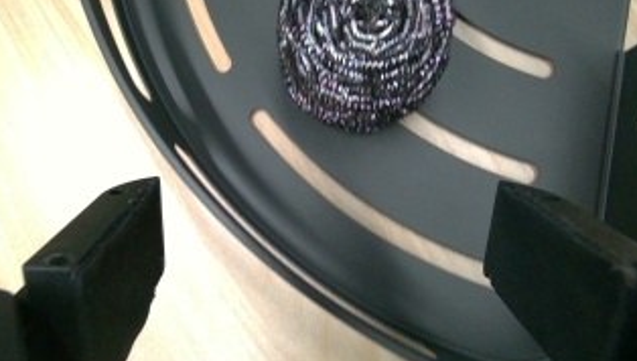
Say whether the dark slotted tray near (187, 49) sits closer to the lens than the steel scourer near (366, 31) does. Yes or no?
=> No.
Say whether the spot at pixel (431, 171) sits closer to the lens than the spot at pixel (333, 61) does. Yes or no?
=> No.
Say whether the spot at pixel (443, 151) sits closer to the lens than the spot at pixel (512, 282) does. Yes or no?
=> No.
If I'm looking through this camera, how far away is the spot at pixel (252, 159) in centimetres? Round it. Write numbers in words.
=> Seventeen centimetres.
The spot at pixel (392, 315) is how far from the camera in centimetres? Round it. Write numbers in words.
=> Seventeen centimetres.
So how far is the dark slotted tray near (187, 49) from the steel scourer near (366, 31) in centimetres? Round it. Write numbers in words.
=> Eight centimetres.
